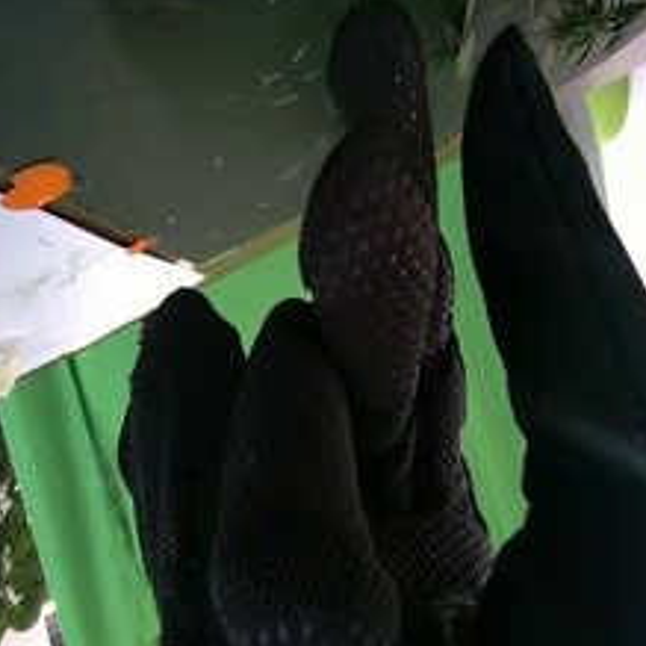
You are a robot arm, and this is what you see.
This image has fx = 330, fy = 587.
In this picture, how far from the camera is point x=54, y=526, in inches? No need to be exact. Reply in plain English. The z-distance from the camera to point x=54, y=526 is 46 inches.
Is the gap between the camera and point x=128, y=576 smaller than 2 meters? Yes
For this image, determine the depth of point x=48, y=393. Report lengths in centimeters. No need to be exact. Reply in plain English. The camera is separated from point x=48, y=393 by 118 centimeters.
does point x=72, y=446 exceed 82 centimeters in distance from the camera Yes
